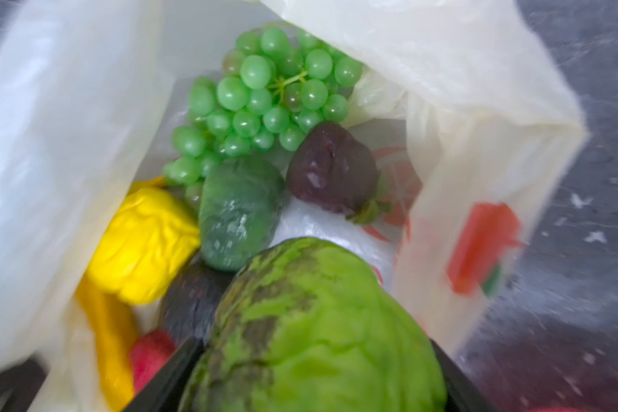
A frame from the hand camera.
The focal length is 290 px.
**Which of the bumpy green ball or the dark purple fruit @ 332,166 leaves more empty space between itself and the bottom of the image?
A: the dark purple fruit B: the bumpy green ball**
A

**After an up-down flip of the picture, where would the bumpy green ball sit relative to the lemon: right or left?
A: right B: left**
A

**If the lemon were moved to the other side of the dark green fruit @ 239,211, which way would it travel in the picture, left or right?
A: left B: right**
B

**If the picture were mirrored vertically, on which side of the dark green fruit @ 239,211 would the dark purple fruit @ 332,166 show up, right or left?
A: left B: right**
B

**If the bumpy green ball were picked up and set down right beside the dark green fruit @ 239,211, would it have moved mostly away from the camera or toward the camera?
A: toward the camera B: away from the camera**
B

**If a function returns true when its first argument is nearer the camera, does `check(the lemon, the bumpy green ball)` return true?
A: no B: yes**
A

